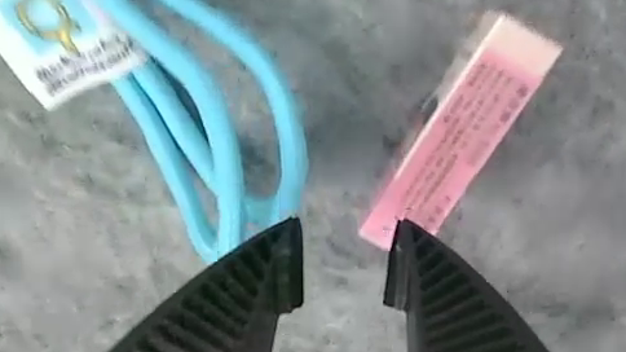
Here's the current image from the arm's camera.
Input: For a 4 centimetres opening, is the pink eraser narrow enough? Yes or no?
Output: Yes
Input: I need the length of the pink eraser.
Output: 6.1 centimetres
Input: Work out how far the pink eraser is from the camera's viewpoint.
Output: 13.3 centimetres
